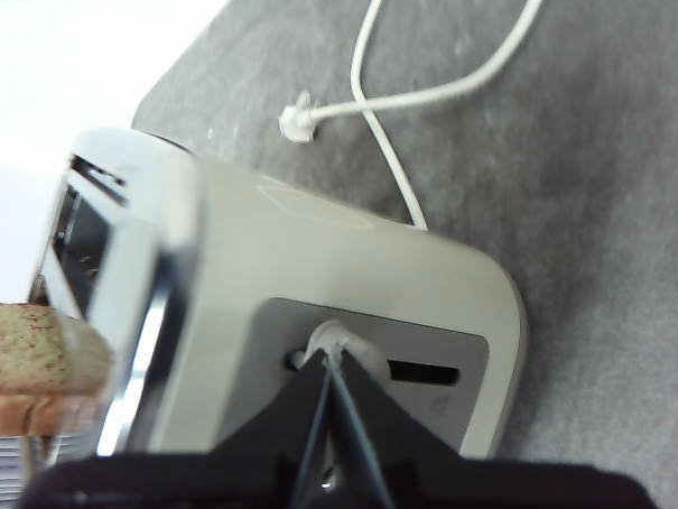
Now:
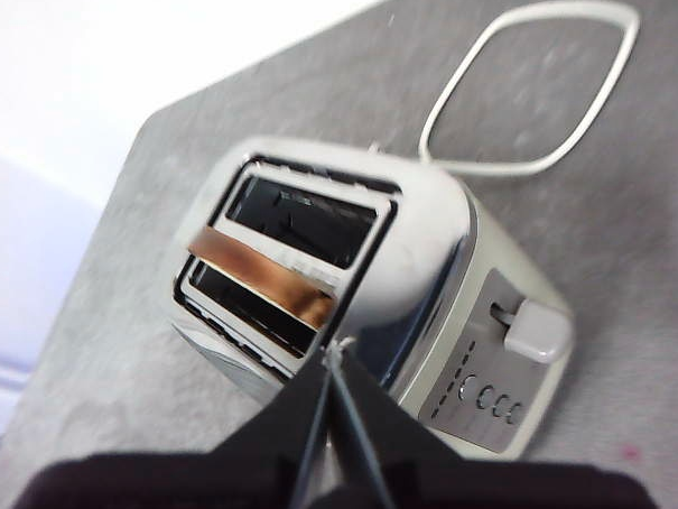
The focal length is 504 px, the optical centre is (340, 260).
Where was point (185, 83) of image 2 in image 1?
[154, 66]
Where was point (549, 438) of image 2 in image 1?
hidden
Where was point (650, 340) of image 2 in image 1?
[642, 323]
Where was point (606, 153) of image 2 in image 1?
[567, 37]
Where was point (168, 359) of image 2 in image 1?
hidden
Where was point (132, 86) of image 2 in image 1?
[109, 83]
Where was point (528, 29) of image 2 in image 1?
out of view
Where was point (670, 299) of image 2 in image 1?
[669, 255]
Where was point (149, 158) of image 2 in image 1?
hidden
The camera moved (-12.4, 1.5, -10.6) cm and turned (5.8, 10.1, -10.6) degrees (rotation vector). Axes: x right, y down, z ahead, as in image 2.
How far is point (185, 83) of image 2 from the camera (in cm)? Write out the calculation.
Match in image 1: (154, 66)
Lens distortion: small
Corrected for the turn = (154, 66) rotated by (-5.8, -10.1, 10.6) degrees = (92, 70)
Shift in x = 92 - 185 = -93 px
Pixels from centre = 92 - 340 = -248 px
Depth = (focal length * move right - pixels from centre * move ahead) / shift = (504 * (-12.4) - (-248) * (-10.6)) / (-93) = (-6249.6 - 2628.8) / (-93) = -8878.4 / (-93) = 95.5 cm
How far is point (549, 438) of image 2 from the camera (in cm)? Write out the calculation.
Match in image 1: hidden, so can't triangulate
Depth by eye ≈ 34.2 cm
